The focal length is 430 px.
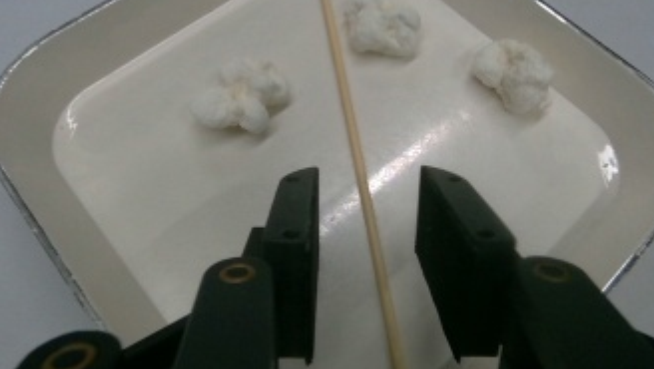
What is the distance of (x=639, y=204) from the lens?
0.118 metres

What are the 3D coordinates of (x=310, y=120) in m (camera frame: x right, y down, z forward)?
(-0.005, -0.020, 0.133)

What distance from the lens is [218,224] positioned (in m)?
0.121

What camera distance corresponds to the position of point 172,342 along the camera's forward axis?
0.064m

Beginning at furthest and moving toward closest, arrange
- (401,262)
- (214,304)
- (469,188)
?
(401,262), (469,188), (214,304)

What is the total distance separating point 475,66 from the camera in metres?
0.135

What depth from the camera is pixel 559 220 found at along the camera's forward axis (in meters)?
0.124

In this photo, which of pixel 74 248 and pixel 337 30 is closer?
pixel 74 248

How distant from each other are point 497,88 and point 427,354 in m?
0.082

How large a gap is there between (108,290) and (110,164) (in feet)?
0.133

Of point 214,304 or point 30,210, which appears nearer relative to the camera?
point 214,304

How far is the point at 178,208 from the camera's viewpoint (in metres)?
0.122

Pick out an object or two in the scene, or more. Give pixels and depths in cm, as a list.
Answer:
- thin wooden skewer (355,150): 12.9 cm
- shallow white tray (30,80): 12.2 cm

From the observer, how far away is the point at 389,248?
11.9 cm

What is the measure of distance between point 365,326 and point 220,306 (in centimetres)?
6.0

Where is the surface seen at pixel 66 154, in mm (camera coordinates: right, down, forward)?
(-77, -9, 127)

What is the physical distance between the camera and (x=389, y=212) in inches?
4.85

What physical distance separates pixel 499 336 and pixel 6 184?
0.114 m
